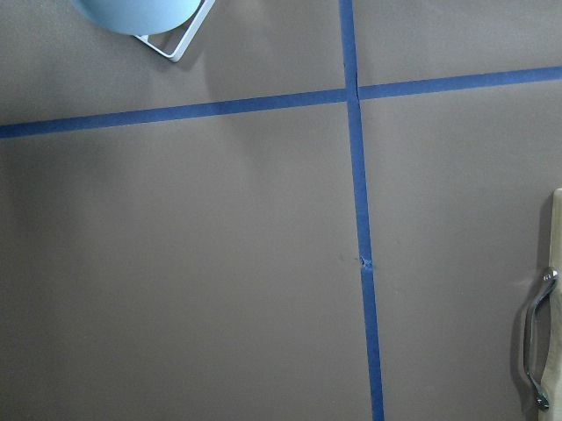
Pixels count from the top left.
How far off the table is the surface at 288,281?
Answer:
Approximately 0.0 centimetres.
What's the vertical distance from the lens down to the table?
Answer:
Approximately 32.2 centimetres.
